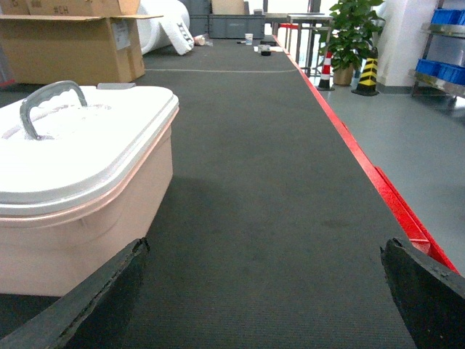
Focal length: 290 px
How far are the tips of the gripper jaws from the red strip seen at column 415, row 230?
=> Roughly 429 millimetres
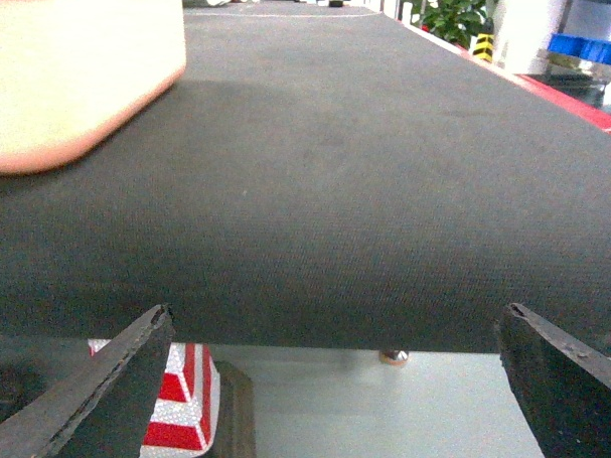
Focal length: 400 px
How far are the tips of the gripper jaws from the box seen at column 70, row 52?
=> Roughly 220 millimetres
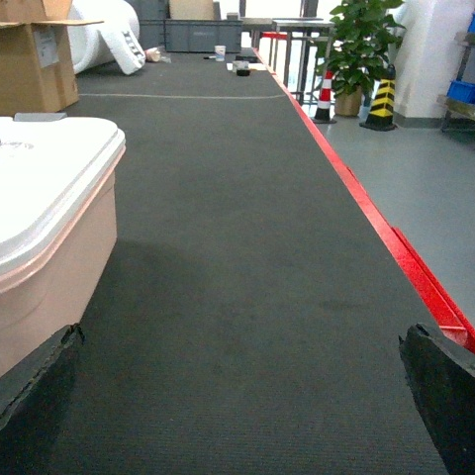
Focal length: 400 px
How far are the tips of the gripper jaws from the red strip seen at column 446, row 312?
=> Roughly 433 millimetres
